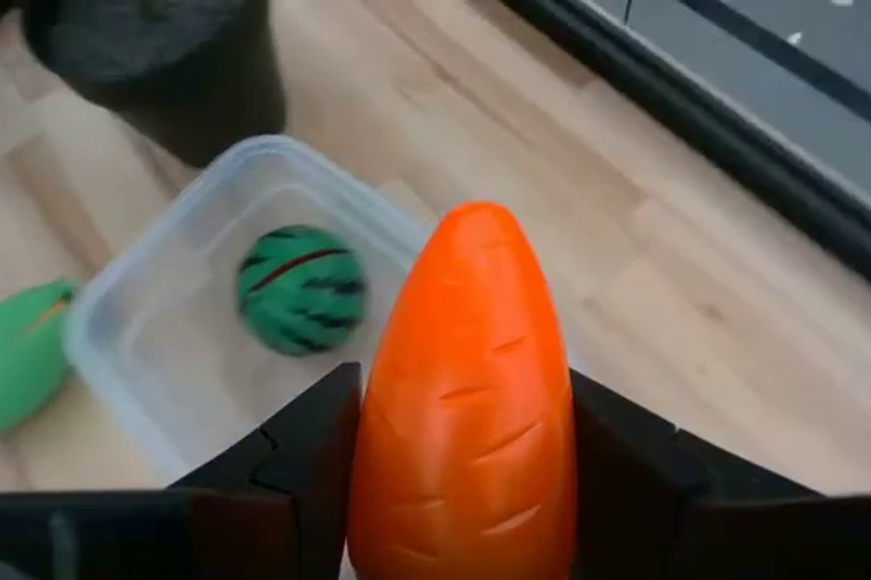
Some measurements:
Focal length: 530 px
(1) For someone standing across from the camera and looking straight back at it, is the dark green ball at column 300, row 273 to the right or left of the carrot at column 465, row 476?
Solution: right
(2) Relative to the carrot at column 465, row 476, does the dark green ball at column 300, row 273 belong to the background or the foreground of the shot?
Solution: the background
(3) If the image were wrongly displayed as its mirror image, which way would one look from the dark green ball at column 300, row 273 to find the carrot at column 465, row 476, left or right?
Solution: left
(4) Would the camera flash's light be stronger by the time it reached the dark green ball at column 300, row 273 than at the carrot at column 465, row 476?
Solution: no
